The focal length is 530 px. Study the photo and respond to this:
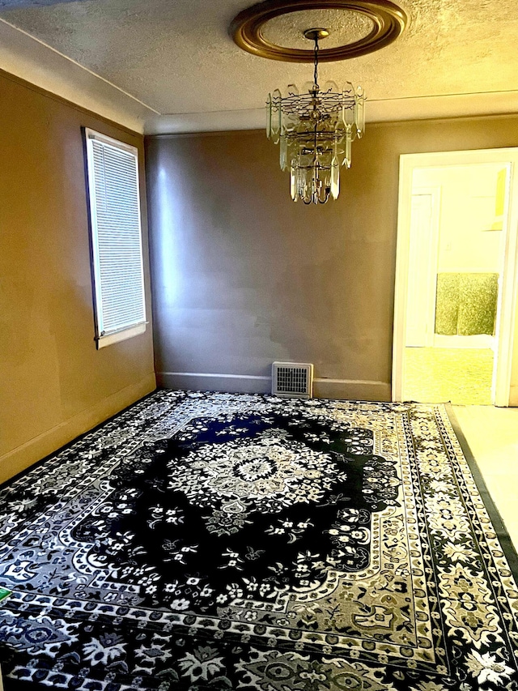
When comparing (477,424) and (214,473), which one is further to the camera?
(477,424)

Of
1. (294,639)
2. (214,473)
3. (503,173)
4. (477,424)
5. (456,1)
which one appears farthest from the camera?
(503,173)

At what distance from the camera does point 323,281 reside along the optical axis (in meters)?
4.96

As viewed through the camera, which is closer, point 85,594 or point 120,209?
point 85,594

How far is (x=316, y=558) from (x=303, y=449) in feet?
4.40

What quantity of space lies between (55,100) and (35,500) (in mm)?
2679

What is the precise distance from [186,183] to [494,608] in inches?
170

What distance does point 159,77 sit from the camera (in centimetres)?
355

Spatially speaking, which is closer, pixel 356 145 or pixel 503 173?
pixel 356 145

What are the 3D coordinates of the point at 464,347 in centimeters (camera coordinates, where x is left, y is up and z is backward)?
(-291, -2, -747)

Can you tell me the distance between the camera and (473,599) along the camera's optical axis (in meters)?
2.18

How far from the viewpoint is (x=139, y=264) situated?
5.06m

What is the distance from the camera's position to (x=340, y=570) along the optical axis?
7.87 feet

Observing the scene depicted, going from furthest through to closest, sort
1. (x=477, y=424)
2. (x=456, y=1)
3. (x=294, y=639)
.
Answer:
(x=477, y=424) > (x=456, y=1) > (x=294, y=639)

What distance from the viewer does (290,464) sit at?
11.6ft

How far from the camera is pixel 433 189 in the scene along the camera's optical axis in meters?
7.33

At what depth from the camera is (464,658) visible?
1.88 metres

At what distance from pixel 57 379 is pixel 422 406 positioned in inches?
123

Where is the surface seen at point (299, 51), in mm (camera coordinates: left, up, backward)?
(-233, 1710, -3070)

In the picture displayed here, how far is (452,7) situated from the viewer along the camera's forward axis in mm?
2500

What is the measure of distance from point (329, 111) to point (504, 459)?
100 inches

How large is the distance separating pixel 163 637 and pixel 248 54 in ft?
10.0

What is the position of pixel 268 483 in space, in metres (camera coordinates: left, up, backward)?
(-0.06, -0.85, -3.28)
